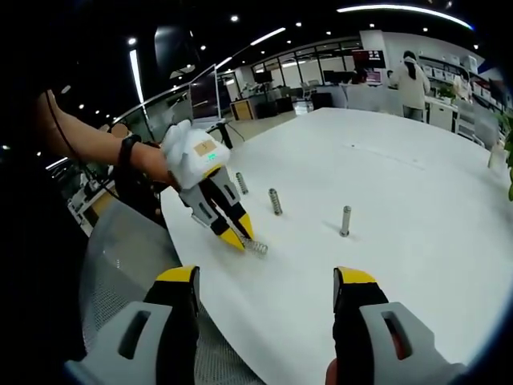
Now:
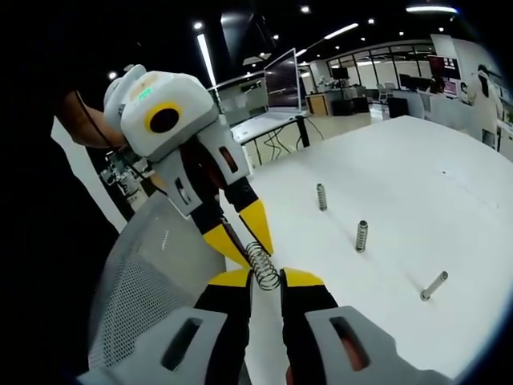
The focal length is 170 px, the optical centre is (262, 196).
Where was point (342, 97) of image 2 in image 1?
[266, 100]
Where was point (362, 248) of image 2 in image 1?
[279, 211]
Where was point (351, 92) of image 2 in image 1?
[275, 94]
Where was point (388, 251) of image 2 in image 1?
[302, 209]
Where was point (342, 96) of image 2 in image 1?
[266, 99]
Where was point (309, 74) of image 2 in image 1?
[233, 81]
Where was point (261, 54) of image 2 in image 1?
[188, 66]
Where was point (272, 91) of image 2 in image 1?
[196, 104]
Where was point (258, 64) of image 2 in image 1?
[184, 76]
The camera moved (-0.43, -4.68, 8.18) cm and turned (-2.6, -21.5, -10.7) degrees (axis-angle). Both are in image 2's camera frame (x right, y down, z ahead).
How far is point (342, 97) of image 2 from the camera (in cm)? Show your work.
Match in image 1: (266, 100)
Lens distortion: too large to triangulate
Depth by eye ≈ 404.5 cm
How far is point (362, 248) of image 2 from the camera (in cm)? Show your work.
Match in image 1: (279, 211)
Lens distortion: too large to triangulate
Depth by eye ≈ 21.9 cm
